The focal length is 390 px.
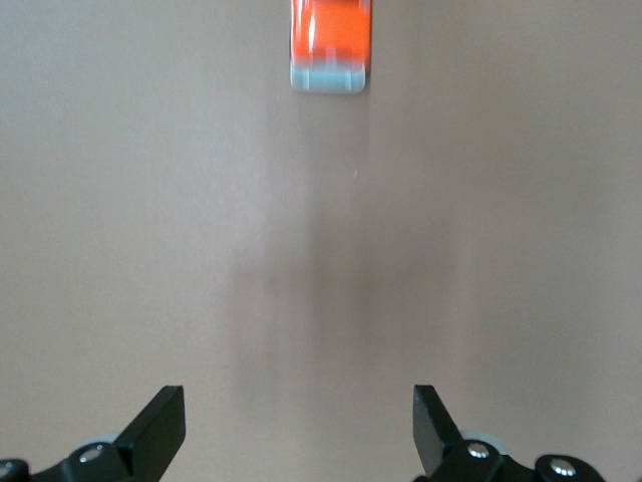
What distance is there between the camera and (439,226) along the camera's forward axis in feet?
0.929

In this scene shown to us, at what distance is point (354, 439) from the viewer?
0.293 metres

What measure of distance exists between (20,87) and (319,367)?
277 mm

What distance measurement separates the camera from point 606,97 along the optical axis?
282mm

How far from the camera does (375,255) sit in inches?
11.09

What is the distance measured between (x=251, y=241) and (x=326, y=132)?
93 mm

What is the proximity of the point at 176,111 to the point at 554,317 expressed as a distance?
31.4cm

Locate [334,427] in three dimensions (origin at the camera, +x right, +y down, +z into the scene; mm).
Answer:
(8, 137, 291)

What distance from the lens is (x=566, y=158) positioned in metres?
0.285

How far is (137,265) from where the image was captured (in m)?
0.270

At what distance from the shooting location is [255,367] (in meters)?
0.283

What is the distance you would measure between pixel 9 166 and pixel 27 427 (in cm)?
18.3

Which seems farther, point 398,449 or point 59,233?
point 398,449

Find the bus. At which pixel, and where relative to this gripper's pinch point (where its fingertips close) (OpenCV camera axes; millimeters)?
[331,45], offset (15, -189, 81)

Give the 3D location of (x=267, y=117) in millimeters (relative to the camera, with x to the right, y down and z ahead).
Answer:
(-39, -88, 267)

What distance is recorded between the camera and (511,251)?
0.289 m

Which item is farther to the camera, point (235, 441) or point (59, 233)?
point (235, 441)
